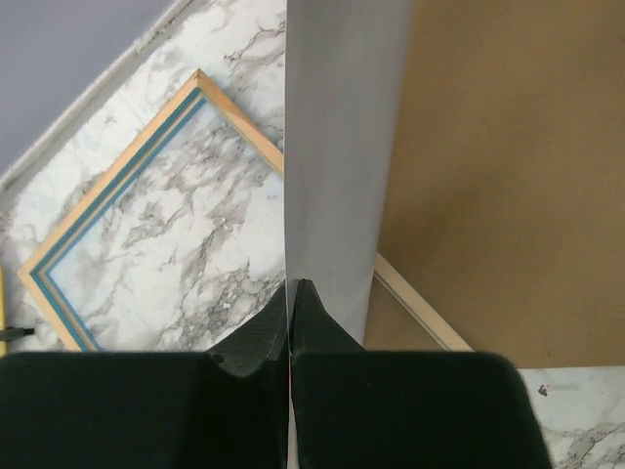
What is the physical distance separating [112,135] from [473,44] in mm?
429

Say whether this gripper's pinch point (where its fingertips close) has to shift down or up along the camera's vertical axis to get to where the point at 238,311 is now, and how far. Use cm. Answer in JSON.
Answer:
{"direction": "down", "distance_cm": 6.0}

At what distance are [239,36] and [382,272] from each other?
321mm

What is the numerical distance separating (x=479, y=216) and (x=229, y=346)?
0.339 metres

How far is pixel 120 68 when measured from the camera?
1.586 feet

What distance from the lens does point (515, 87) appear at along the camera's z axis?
37.1 cm

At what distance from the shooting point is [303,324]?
3.79 inches

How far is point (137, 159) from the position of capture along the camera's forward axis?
447 millimetres

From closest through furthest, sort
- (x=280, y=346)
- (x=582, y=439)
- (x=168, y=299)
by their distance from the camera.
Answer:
(x=280, y=346) → (x=582, y=439) → (x=168, y=299)

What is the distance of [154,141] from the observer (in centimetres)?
44.4

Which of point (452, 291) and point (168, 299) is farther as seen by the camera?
point (168, 299)

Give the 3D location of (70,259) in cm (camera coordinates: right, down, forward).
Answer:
(-30.6, 2.5, 47.3)

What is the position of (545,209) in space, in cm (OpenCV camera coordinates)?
(21.5, -2.8, 35.5)

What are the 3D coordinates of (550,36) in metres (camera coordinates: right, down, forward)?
(0.228, -0.197, 0.367)

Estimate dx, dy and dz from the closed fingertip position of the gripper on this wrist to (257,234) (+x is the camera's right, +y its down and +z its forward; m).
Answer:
(-0.057, -0.025, 0.271)

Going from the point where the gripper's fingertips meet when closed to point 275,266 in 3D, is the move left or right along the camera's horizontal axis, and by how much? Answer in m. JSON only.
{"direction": "left", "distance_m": 0.036}

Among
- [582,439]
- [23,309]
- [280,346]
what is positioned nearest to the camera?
[280,346]

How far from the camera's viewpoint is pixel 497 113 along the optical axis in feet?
1.222

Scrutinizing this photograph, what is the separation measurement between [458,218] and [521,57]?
17.1 centimetres

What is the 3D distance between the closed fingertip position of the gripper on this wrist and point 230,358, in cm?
7.5

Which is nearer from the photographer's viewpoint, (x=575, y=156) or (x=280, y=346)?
(x=280, y=346)

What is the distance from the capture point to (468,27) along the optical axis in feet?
1.265

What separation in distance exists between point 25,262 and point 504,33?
24.40 inches

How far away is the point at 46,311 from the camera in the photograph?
45.7 cm

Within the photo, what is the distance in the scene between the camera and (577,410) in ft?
1.110

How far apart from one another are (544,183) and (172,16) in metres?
0.469

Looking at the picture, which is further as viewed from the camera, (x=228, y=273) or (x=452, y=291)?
(x=228, y=273)
